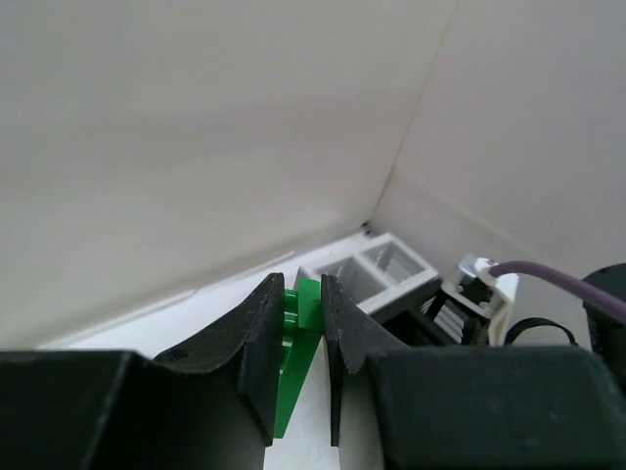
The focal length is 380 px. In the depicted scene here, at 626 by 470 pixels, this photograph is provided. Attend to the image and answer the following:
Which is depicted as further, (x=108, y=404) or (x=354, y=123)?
(x=354, y=123)

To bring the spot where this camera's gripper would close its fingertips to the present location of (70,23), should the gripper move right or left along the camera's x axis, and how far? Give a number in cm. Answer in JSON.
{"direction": "left", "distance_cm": 20.2}

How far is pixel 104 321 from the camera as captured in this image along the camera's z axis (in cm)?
53.6

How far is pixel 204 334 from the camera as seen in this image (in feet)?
0.288

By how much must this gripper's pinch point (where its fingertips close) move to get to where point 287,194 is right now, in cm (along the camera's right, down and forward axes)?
(-4.3, -9.4, 49.7)

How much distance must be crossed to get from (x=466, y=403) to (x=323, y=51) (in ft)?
1.819

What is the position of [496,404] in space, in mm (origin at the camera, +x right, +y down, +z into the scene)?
(15, 13, 31)

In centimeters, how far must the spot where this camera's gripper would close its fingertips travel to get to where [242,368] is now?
8.4

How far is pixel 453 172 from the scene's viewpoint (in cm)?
71.9

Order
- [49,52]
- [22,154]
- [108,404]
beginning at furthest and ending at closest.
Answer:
[22,154]
[49,52]
[108,404]

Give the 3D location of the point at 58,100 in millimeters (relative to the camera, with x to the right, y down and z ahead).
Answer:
(-237, -129, 348)

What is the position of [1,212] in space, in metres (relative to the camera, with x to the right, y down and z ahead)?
(-0.310, -0.027, 0.373)

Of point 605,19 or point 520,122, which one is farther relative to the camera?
point 520,122

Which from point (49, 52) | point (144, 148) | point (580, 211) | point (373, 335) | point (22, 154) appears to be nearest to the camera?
point (373, 335)

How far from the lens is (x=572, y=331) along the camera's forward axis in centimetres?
63.8

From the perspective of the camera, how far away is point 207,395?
4.9 centimetres

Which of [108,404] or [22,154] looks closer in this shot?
[108,404]

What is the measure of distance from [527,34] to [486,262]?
48.3 cm

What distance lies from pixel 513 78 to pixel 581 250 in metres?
0.292

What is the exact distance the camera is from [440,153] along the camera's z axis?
72.8cm

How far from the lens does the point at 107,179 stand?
42.5cm

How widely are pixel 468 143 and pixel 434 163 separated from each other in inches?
2.99

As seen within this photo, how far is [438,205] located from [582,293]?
56.2cm

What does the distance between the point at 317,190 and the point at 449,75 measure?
30.8 centimetres

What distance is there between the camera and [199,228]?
56.3 cm

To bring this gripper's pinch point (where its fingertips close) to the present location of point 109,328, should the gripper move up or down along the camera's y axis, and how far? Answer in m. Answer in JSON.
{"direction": "down", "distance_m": 0.104}

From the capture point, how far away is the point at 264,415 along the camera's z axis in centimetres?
8.7
